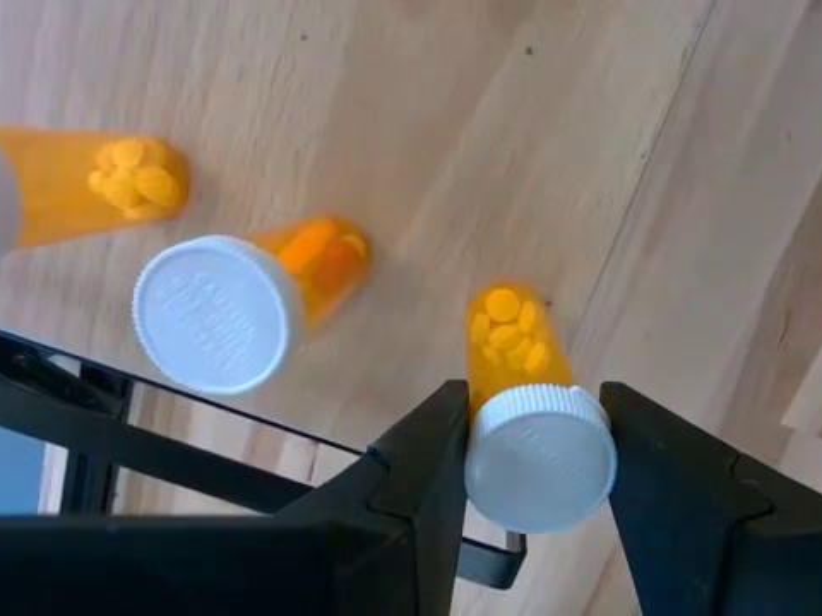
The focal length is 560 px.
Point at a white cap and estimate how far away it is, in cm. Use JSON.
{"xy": [542, 454], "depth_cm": 8.8}
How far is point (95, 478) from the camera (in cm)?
32.6
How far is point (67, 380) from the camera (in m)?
0.297
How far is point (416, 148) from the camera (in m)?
0.140
